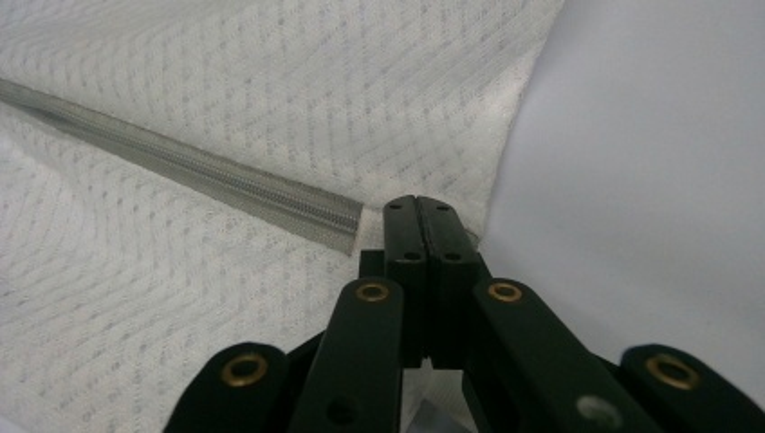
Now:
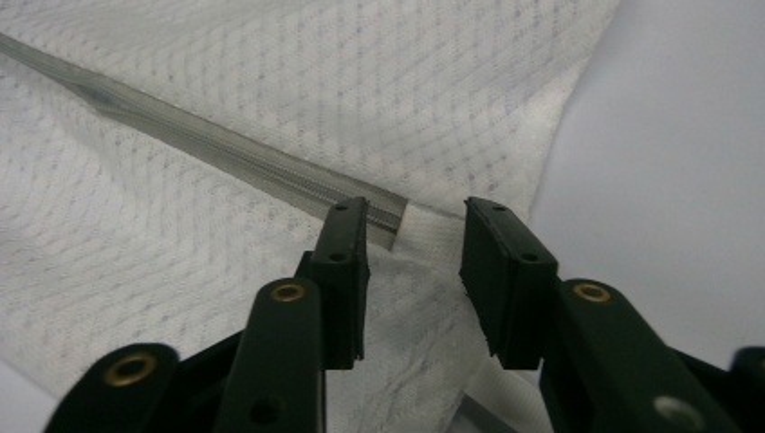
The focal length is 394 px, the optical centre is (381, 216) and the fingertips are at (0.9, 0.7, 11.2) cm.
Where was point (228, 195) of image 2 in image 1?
[185, 207]
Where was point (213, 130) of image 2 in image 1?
[165, 143]
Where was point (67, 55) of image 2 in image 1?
[14, 76]
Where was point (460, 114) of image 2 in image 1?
[415, 110]
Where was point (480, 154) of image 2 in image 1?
[435, 151]
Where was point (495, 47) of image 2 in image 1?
[445, 39]
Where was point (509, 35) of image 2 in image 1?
[458, 25]
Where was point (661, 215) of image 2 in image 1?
[623, 201]
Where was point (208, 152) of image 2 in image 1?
[164, 166]
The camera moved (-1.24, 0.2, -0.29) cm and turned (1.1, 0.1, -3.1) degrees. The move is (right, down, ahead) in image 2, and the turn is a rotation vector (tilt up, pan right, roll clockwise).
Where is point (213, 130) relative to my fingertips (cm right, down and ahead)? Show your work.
In image 1: (165, 143)
Lens distortion: small
With the camera's turn undone = (165, 143) rotated by (-1.1, -0.1, 3.1) degrees = (169, 139)
Parallax in x = 169 - 213 = -44 px
Pixels from centre = 169 - 381 = -212 px
Depth = (focal length * move right - pixels from centre * move ahead) / parallax = (394 * (-1.24) - (-212) * (-0.29)) / (-44) = (-488.56 - 61.48) / (-44) = -550.04 / (-44) = 12.5 cm
Right of the camera = (x - centre x) * depth / focal length = (213 - 381) * 12.5 / 394 = -5.3 cm
Down from the camera = (y - centre y) * depth / focal length = (130 - 216) * 12.5 / 394 = -2.7 cm
Offset = (right, down, depth) - fingertips = (-5.3, -2.7, 12.5) - (0.9, 0.7, 11.2) = (-6.2, -3.4, 1.3) cm
Between the fingers? no
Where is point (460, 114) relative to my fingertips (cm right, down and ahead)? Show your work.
In image 1: (415, 110)
Lens distortion: small
With the camera's turn undone = (415, 110) rotated by (-1.1, -0.1, 3.1) degrees = (420, 120)
Parallax in x = 420 - 460 = -40 px
Pixels from centre = 420 - 381 = 39 px
Depth = (focal length * move right - pixels from centre * move ahead) / parallax = (394 * (-1.24) - 39 * (-0.29)) / (-40) = (-488.56 - (-11.31)) / (-40) = -477.25 / (-40) = 11.9 cm
Right of the camera = (x - centre x) * depth / focal length = (460 - 381) * 11.9 / 394 = 2.4 cm
Down from the camera = (y - centre y) * depth / focal length = (114 - 216) * 11.9 / 394 = -3.1 cm
Offset = (right, down, depth) - fingertips = (2.4, -3.1, 11.9) - (0.9, 0.7, 11.2) = (1.5, -3.8, 0.7) cm
Between the fingers? no
